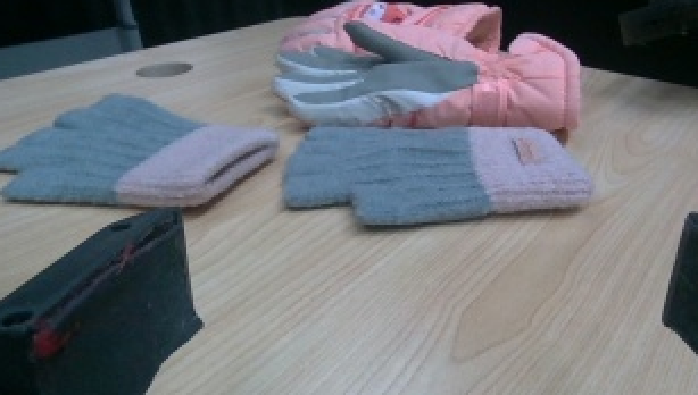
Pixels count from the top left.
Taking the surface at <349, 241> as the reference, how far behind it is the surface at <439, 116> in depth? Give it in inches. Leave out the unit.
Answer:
3.3
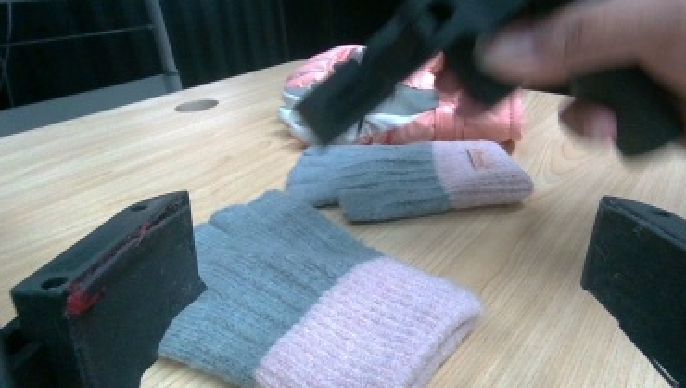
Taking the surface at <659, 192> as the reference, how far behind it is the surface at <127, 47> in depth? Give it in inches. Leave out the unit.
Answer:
60.2
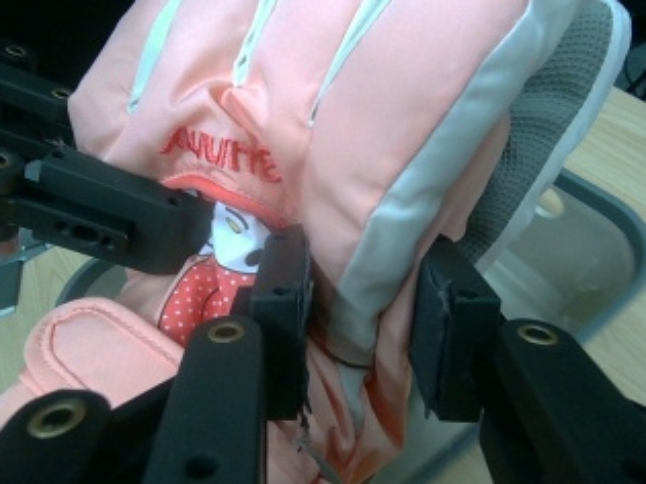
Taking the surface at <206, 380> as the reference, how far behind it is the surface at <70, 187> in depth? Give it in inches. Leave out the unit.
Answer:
1.8
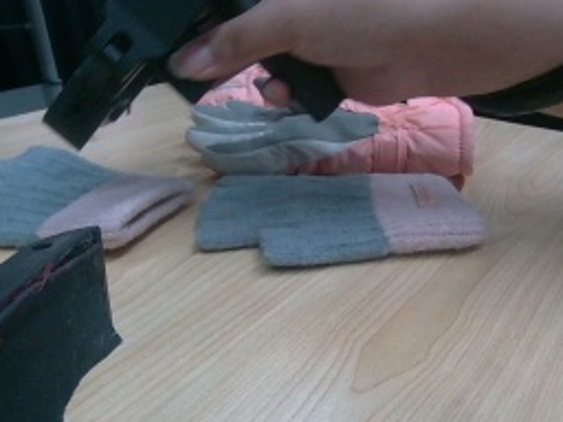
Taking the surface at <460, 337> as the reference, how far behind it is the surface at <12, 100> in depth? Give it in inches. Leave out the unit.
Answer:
57.9
